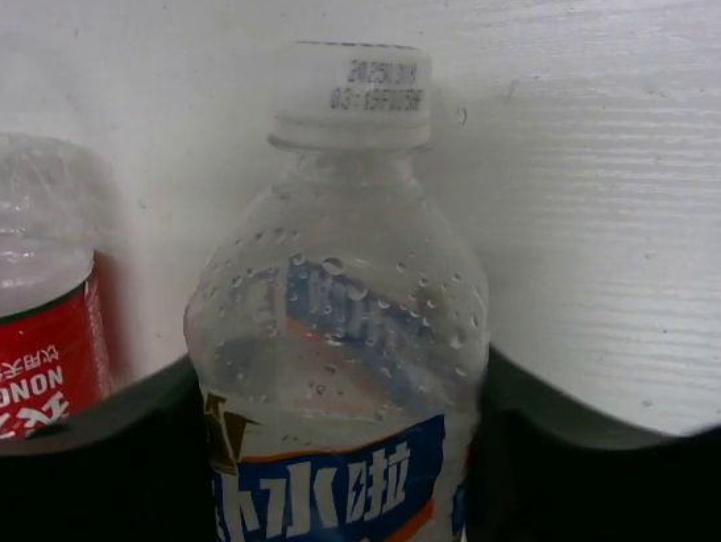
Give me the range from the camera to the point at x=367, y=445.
approximately 87 mm

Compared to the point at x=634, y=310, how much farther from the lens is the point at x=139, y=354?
approximately 52 mm

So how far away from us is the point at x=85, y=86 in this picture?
approximately 153 mm

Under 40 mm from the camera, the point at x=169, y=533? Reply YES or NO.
NO

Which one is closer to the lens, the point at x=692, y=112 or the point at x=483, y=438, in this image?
the point at x=483, y=438

